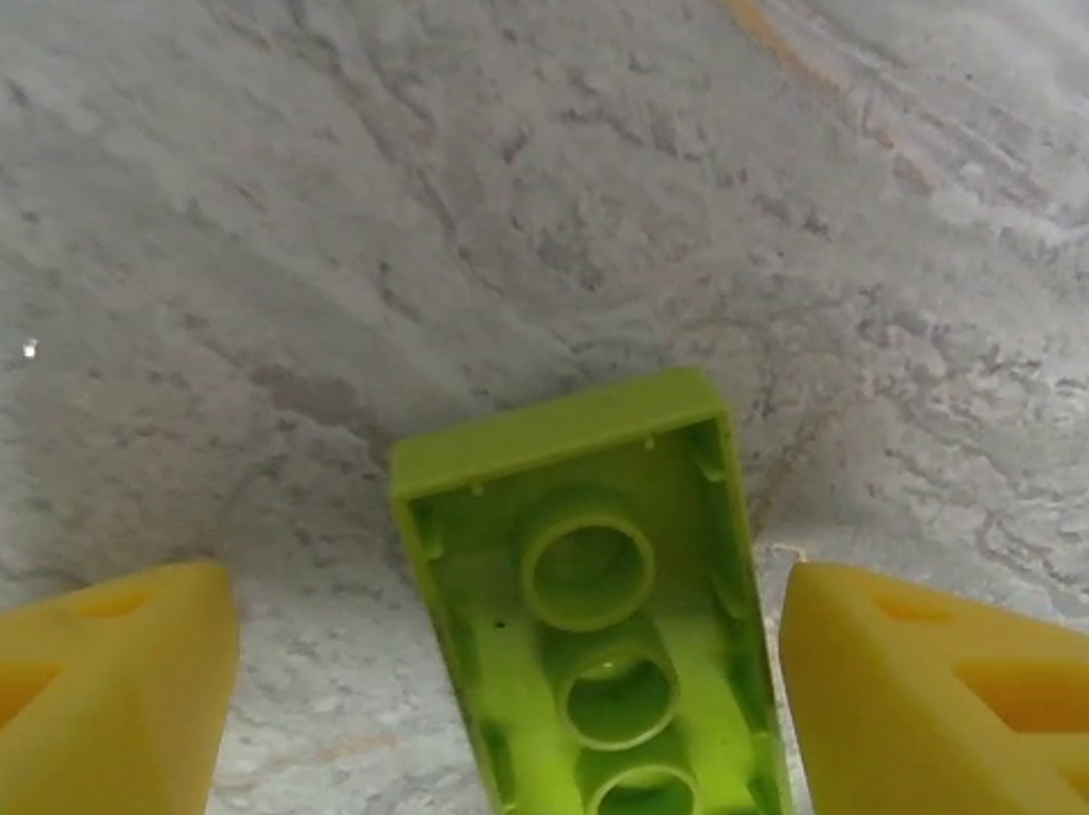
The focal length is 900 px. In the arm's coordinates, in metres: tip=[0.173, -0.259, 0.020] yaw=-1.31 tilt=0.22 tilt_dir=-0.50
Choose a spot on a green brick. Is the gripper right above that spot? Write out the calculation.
Green brick: pixel (590, 619)
Spot straight below the gripper: (507, 614)
Offset right in the image: about 0.006 m
Offset up in the image: about 0.005 m
Image right, in the arm's axes = (cos(yaw), sin(yaw)) = (cos(-1.31), sin(-1.31)) = (0.258, -0.966)
Image up, in the arm's axes = (-sin(yaw), cos(yaw)) = (0.966, 0.258)
Move = offset right * image right + offset up * image up = 0.006 * (0.258, -0.966) + 0.005 * (0.966, 0.258) = (0.006, -0.005) m
Goal = tip + move = (0.173, -0.259) + (0.006, -0.005) = (0.179, -0.264) m
Length of the move = sqrt(0.006^2 + (-0.005)^2) = 0.008 m
Lined up (within 0.02 m)? 0.008 < 0.02, so yes
